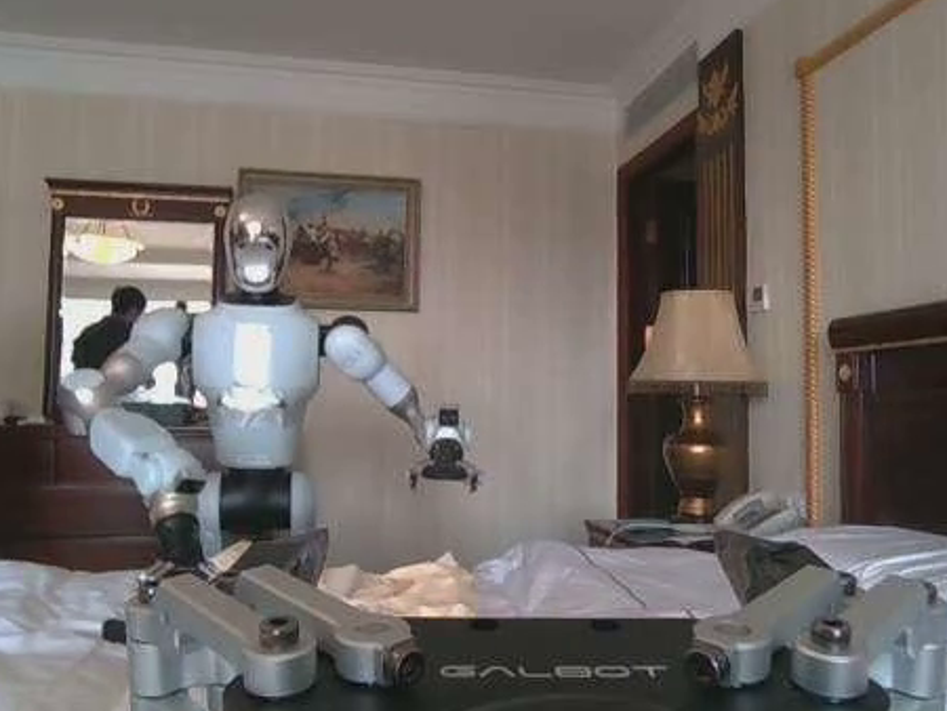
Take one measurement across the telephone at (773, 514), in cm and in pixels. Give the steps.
Real span ≈ 22.9 cm
Edges: (718, 514), (804, 514)
Apparent span = 804 − 718 = 86 px
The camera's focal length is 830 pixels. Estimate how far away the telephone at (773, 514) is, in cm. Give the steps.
Depth = focal length × real span / apparent span = 830 × 22.9 / 86 = 221.0 cm
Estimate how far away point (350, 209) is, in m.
3.736
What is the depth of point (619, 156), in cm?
399.7
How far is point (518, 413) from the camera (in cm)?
385.0
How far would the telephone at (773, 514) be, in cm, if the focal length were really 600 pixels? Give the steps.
Depth = focal length × real span / apparent span = 600 × 22.9 / 86 = 159.8 cm
